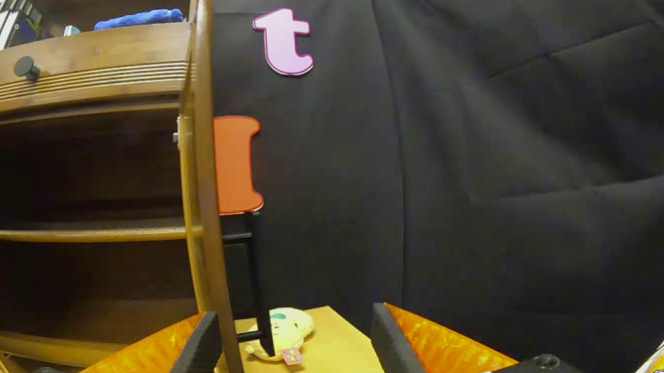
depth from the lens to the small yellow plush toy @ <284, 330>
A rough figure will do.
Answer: 658 millimeters
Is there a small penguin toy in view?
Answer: Nope
